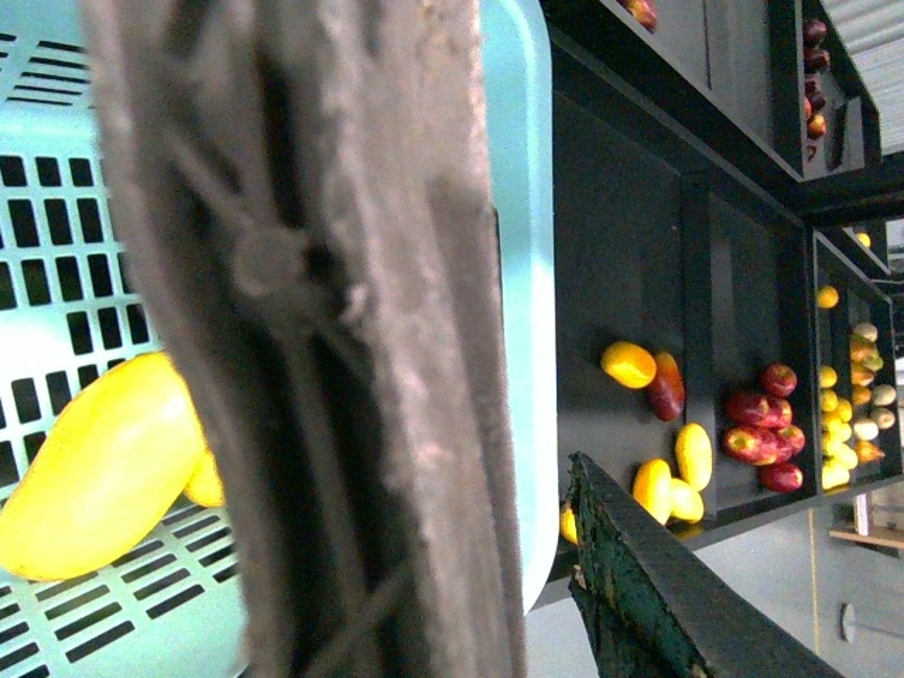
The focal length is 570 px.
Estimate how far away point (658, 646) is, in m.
0.067
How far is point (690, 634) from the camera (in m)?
0.061
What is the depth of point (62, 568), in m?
0.230
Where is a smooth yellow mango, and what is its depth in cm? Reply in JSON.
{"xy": [100, 473], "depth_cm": 23.1}
